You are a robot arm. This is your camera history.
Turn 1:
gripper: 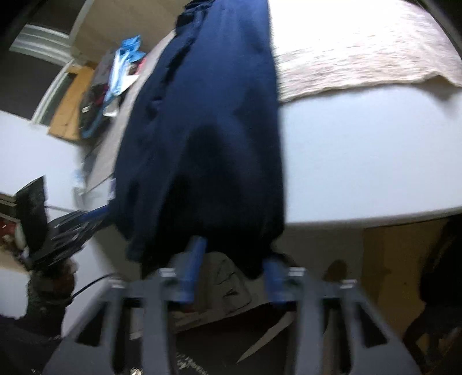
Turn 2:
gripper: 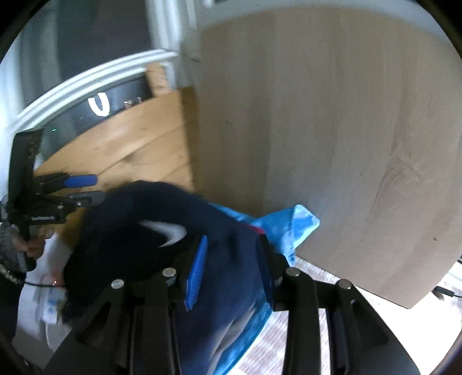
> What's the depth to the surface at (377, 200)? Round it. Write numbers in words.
Eighteen centimetres
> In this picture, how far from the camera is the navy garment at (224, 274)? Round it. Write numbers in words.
Fifteen centimetres
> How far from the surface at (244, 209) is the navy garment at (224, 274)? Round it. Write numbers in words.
Twenty-three centimetres
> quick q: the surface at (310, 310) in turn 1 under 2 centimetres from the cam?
No
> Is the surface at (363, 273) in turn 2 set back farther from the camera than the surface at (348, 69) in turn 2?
Yes
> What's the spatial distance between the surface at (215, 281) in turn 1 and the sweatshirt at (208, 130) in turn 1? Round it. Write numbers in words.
One hundred nineteen centimetres
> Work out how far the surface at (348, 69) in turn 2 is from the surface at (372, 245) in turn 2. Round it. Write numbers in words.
Twenty-five centimetres
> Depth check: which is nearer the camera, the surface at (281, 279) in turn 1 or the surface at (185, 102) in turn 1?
The surface at (281, 279) in turn 1
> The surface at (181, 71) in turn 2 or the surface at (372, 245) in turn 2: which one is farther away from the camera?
The surface at (181, 71) in turn 2
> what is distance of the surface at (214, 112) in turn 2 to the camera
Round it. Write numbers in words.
Thirty-two centimetres
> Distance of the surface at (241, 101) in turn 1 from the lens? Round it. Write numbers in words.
Ten centimetres
